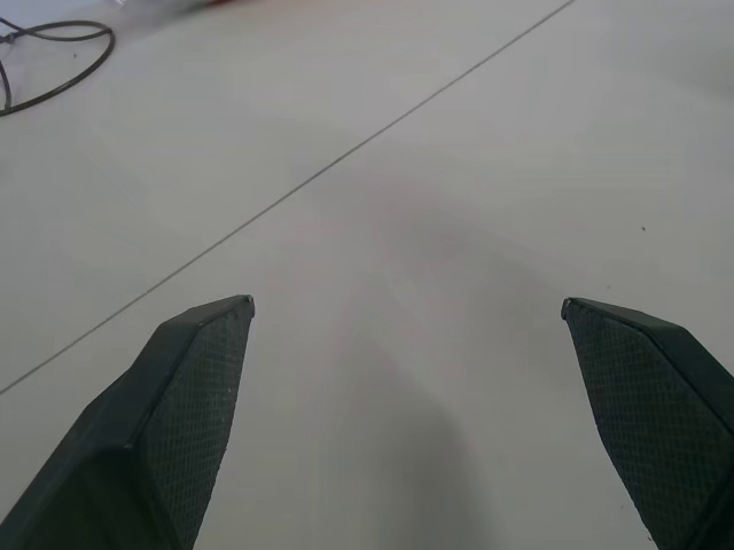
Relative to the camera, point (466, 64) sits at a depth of 10.5 inches.
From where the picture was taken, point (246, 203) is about 8.7 inches away.
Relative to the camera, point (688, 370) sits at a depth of 2.5 inches.
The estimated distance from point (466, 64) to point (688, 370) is 9.7 inches.
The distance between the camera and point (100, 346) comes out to 7.1 inches.
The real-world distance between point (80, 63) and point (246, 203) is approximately 10.2 inches.
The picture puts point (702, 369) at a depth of 2.5 inches.
